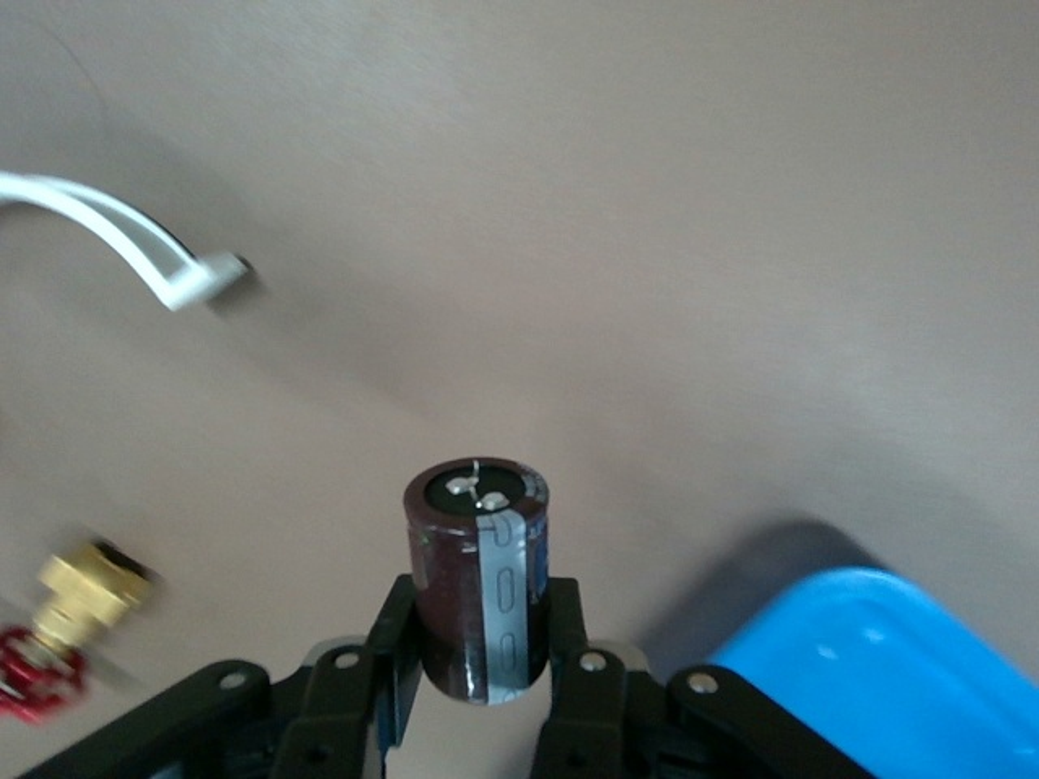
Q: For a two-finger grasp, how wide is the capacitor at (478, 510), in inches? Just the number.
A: 1.1
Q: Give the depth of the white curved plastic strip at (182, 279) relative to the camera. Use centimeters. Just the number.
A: 24.1
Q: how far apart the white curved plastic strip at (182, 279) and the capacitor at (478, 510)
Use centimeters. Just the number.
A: 17.9
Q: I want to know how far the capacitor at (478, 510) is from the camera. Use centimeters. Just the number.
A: 12.9
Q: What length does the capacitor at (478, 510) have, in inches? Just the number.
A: 2.1
